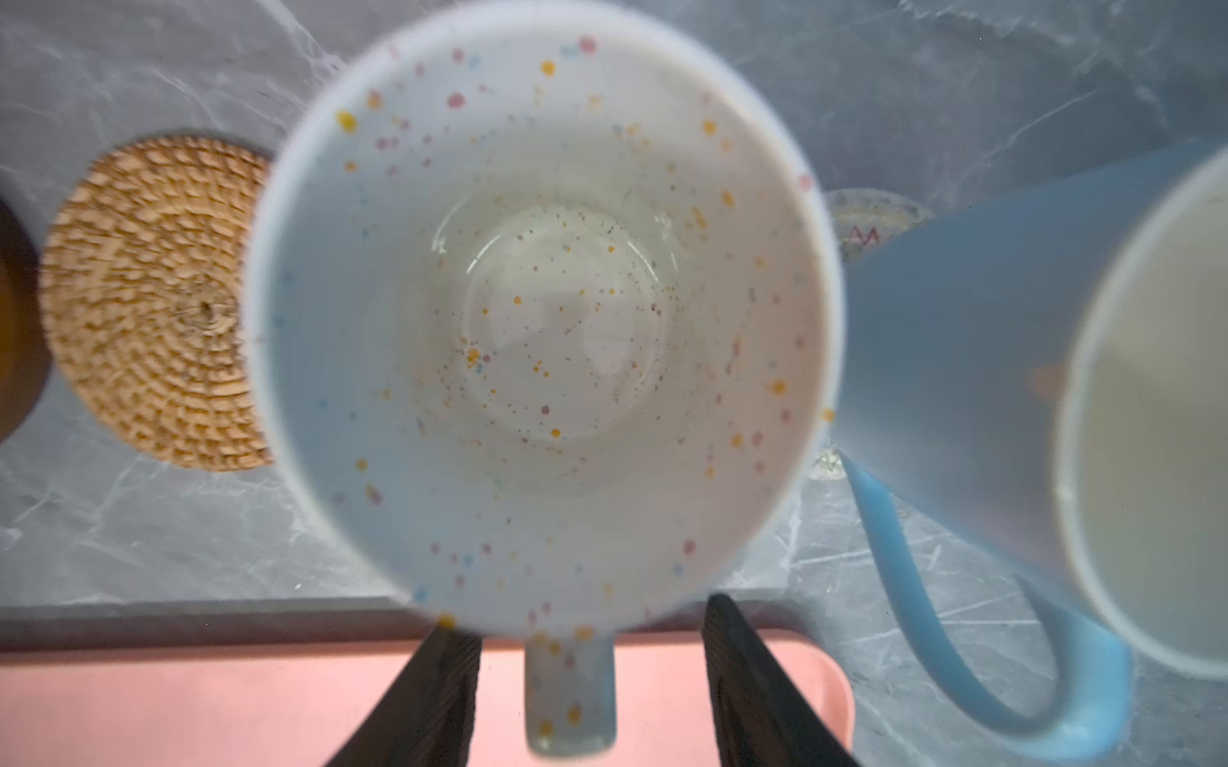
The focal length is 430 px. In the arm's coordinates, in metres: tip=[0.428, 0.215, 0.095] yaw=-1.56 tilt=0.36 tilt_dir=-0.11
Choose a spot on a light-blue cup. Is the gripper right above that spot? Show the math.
Light-blue cup: pixel (964, 372)
Spot straight below the gripper: (594, 617)
Error right in the picture ~ 0.065 m
Error up in the picture ~ 0.052 m
Picture right, in the arm's axes = (cos(yaw), sin(yaw)) = (cos(-1.56), sin(-1.56)) = (0.011, -1.000)
Picture up, in the arm's axes = (-sin(yaw), cos(yaw)) = (1.000, 0.011)
Move = error right * picture right + error up * picture up = 0.065 * (0.011, -1.000) + 0.052 * (1.000, 0.011) = (0.053, -0.064) m
Goal = tip + move = (0.428, 0.215) + (0.053, -0.064) = (0.481, 0.151) m
Length of the move = sqrt(0.053**2 + (-0.064)**2) = 0.083 m
Lined up (within 0.02 m)? 0.083 >= 0.02, so no
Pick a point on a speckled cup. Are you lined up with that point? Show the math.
Speckled cup: pixel (545, 298)
Spot straight below the gripper: (594, 617)
Error right in the picture ~ -0.014 m
Error up in the picture ~ 0.068 m
Picture right, in the arm's axes = (cos(yaw), sin(yaw)) = (cos(-1.56), sin(-1.56)) = (0.011, -1.000)
Picture up, in the arm's axes = (-sin(yaw), cos(yaw)) = (1.000, 0.011)
Move = error right * picture right + error up * picture up = -0.014 * (0.011, -1.000) + 0.068 * (1.000, 0.011) = (0.068, 0.015) m
Goal = tip + move = (0.428, 0.215) + (0.068, 0.015) = (0.496, 0.230) m
Length of the move = sqrt(0.068**2 + 0.015**2) = 0.070 m
Lined up (within 0.02 m)? 0.070 >= 0.02, so no
